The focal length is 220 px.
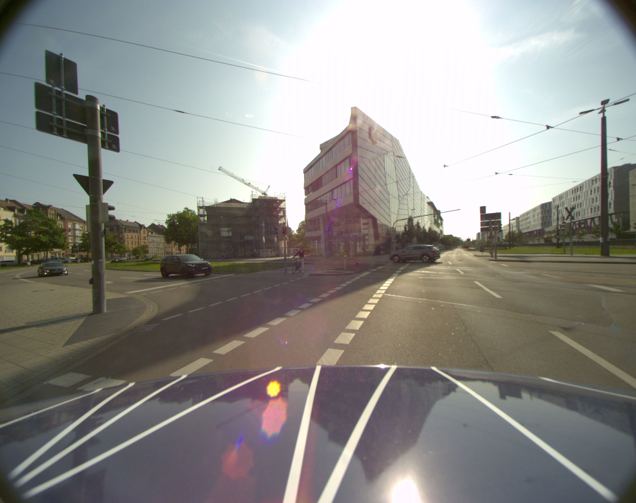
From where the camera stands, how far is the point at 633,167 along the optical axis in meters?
76.5

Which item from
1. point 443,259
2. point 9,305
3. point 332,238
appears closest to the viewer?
point 9,305

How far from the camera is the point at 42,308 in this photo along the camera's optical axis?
7730 millimetres

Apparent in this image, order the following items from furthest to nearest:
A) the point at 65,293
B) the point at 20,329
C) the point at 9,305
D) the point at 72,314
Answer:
1. the point at 65,293
2. the point at 9,305
3. the point at 72,314
4. the point at 20,329

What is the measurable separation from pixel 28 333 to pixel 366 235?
150ft

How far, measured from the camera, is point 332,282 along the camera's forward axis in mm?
10842

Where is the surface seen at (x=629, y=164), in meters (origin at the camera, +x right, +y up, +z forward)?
(106.90, 30.82, 77.02)

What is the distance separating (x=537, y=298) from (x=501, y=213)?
85.1ft

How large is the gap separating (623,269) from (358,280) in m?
13.8

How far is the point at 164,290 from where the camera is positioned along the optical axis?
36.9 ft

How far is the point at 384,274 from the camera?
12.7 metres

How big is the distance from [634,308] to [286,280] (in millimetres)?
11734

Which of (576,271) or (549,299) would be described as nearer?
(549,299)

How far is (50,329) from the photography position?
5523 mm

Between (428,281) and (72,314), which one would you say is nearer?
(72,314)

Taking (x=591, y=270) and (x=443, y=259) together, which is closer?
(x=591, y=270)

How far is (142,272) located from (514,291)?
3011 cm

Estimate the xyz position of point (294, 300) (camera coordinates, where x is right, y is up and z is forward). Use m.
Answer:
(-0.83, -1.58, 7.56)

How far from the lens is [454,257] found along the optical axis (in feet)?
86.4

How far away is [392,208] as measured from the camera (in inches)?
1833

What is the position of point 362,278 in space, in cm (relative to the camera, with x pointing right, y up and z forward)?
(230, -128, 1182)

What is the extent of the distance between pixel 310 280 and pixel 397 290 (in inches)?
189

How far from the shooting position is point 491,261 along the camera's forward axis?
18.4m
